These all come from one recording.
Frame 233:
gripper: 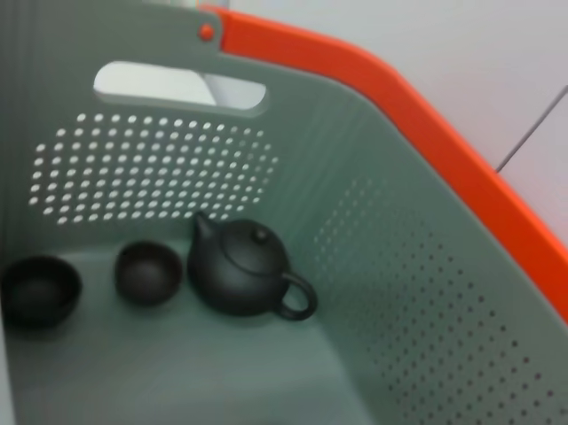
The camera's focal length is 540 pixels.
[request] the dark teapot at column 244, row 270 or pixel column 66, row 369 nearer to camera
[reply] The nearer to the camera, of the dark teapot at column 244, row 270 and pixel column 66, row 369, is pixel column 66, row 369.
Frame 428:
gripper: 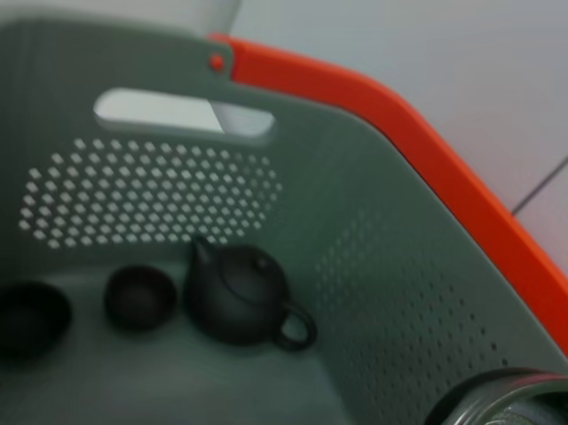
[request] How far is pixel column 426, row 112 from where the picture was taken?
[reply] In this image, the depth of pixel column 426, row 112 is roughly 43.7 cm.
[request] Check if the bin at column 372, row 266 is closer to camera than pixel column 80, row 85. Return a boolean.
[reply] False
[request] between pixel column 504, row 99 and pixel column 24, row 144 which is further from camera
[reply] Between pixel column 504, row 99 and pixel column 24, row 144, the one lying at greater depth is pixel column 504, row 99.
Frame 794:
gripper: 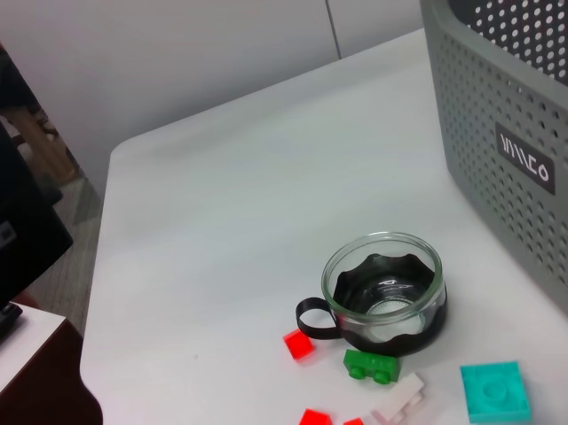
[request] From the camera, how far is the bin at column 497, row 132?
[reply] The bin at column 497, row 132 lies at roughly 30.7 cm from the camera.
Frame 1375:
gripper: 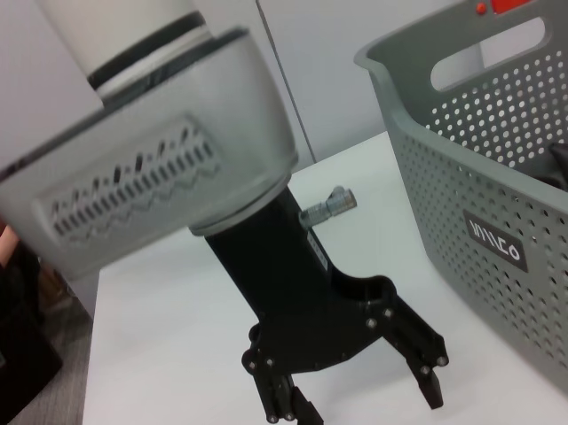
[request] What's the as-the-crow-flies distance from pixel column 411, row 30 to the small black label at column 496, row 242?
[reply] From pixel column 411, row 30 to the small black label at column 496, row 242 it is 19.3 cm.
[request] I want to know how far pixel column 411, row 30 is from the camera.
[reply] The camera sees pixel column 411, row 30 at a depth of 41.6 cm.
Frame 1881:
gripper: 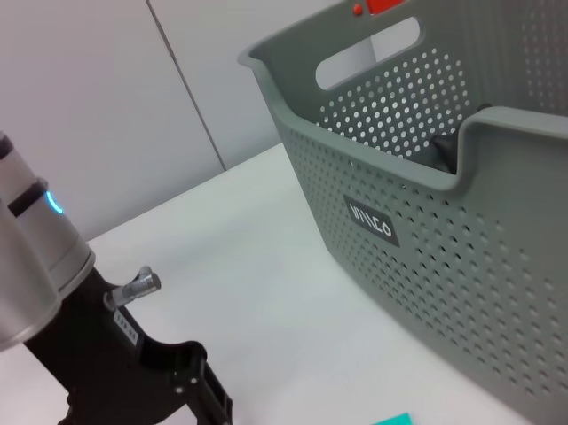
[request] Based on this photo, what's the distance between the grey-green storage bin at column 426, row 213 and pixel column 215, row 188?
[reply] The actual distance between the grey-green storage bin at column 426, row 213 and pixel column 215, row 188 is close to 48.0 cm.
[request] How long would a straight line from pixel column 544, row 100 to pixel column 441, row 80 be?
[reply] The real-world distance between pixel column 544, row 100 and pixel column 441, row 80 is approximately 9.6 cm.
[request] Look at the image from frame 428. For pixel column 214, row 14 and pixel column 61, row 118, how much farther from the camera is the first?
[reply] Subtracting the depth of pixel column 61, row 118 from that of pixel column 214, row 14 gives 33.3 cm.
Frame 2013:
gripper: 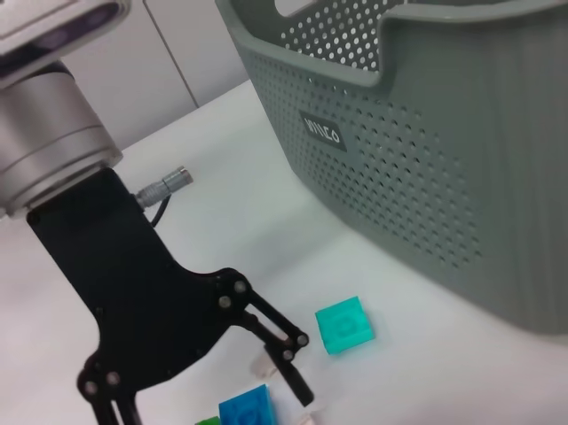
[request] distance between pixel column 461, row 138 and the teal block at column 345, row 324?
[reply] Pixel column 461, row 138 and the teal block at column 345, row 324 sit about 15.4 cm from each other.
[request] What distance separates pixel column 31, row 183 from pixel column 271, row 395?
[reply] Between pixel column 31, row 183 and pixel column 271, row 395, the distance is 19.1 cm.
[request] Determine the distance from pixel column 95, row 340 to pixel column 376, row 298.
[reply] The direct distance between pixel column 95, row 340 and pixel column 376, row 298 works out to 23.8 cm.
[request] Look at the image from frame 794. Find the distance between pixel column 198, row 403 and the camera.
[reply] Along the camera's viewing axis, pixel column 198, row 403 is 35.6 cm out.
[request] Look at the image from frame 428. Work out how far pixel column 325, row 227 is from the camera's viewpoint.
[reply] The range from the camera to pixel column 325, row 227 is 42.8 cm.
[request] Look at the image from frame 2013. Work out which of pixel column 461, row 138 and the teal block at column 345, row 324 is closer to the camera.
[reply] Comparing pixel column 461, row 138 with the teal block at column 345, row 324, the nearer to the camera is pixel column 461, row 138.
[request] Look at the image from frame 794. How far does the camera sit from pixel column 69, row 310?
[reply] The depth of pixel column 69, row 310 is 174.3 cm.
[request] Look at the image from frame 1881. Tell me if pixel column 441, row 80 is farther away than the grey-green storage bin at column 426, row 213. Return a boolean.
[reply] True
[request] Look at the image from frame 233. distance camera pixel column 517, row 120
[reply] The depth at pixel column 517, row 120 is 38.0 cm.
